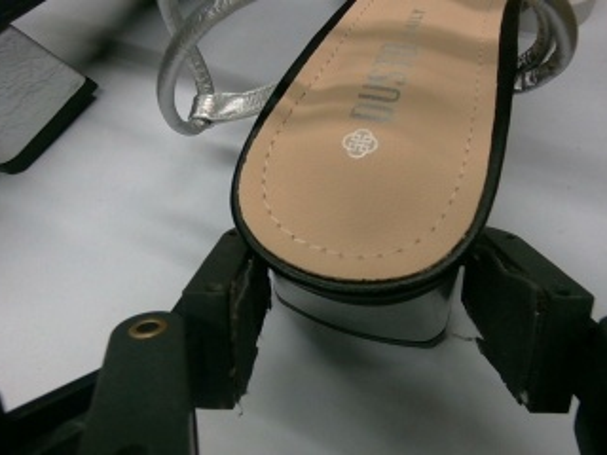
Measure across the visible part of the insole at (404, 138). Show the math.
Real span: about 4.8 cm
Opposite edges: (262, 126), (489, 146)
Span in the image = sqrt((489 - 262)^2 + (146 - 126)^2) = 228 px
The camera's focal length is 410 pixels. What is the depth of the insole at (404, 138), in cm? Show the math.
Depth = focal length * real span / span in the image = 410 * 4.8 / 228 = 8.6 cm
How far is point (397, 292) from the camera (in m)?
0.069
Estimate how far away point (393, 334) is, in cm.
9.4
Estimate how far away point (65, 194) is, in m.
0.150
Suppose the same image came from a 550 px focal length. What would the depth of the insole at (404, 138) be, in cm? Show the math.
Depth = focal length * real span / span in the image = 550 * 4.8 / 228 = 11.6 cm
